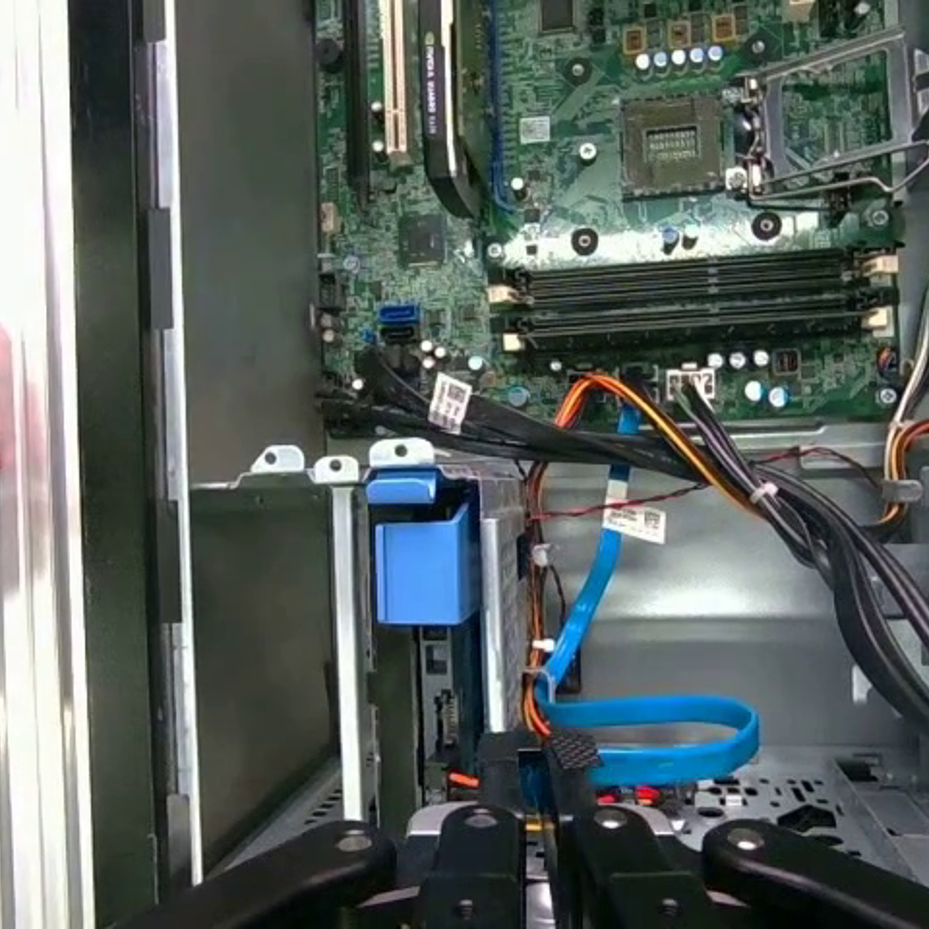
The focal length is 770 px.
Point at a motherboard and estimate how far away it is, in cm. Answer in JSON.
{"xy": [645, 192], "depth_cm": 32.4}
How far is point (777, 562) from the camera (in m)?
0.33
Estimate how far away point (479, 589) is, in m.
0.21
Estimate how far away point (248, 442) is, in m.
0.27
